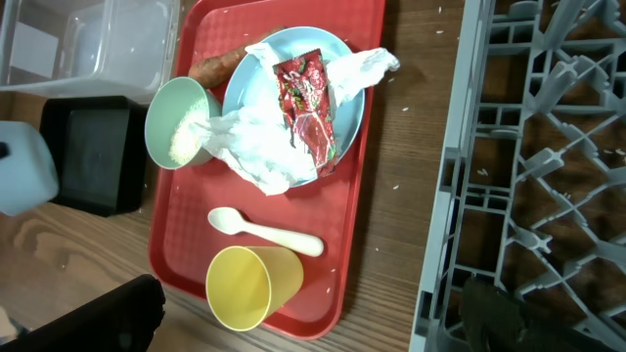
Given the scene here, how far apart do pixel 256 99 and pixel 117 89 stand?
221mm

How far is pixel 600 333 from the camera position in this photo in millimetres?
214

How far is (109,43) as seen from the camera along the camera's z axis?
15.81 inches

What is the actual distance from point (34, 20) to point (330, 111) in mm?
604

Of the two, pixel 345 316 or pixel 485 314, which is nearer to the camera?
pixel 485 314

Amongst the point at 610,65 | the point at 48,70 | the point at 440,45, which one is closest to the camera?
the point at 610,65

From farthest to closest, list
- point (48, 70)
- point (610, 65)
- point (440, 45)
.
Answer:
point (48, 70) > point (440, 45) > point (610, 65)

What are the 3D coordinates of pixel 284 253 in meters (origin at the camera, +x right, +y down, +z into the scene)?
(-0.027, 0.082, 0.332)

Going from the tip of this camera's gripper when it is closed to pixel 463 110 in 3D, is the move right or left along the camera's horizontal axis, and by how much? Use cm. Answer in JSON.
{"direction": "right", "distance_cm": 10.0}

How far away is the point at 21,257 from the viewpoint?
0.65 m

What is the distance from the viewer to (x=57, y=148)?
58.8 cm

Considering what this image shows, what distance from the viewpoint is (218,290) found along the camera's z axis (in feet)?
1.00

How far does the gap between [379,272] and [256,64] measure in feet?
0.92

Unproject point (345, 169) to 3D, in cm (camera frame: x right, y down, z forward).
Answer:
(3.8, -0.6, 34.0)

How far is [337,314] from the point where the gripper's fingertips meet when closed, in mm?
245

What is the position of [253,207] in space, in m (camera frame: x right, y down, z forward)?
(-0.069, 0.040, 0.391)

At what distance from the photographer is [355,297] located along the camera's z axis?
12.85 inches

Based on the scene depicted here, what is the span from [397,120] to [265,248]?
18.6cm

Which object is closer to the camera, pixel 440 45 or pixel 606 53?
pixel 606 53

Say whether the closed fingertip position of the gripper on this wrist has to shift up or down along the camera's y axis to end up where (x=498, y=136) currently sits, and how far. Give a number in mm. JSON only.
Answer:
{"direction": "up", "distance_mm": 68}

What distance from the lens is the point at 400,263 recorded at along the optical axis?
1.014ft

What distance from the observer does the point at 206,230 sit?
0.42m

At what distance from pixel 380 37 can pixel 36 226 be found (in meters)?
0.73

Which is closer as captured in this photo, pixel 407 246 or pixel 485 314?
pixel 485 314

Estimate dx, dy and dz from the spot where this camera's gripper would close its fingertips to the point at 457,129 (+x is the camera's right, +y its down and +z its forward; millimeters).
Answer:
(96, -64, 111)

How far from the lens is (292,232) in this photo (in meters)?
0.36

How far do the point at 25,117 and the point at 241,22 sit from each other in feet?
1.93
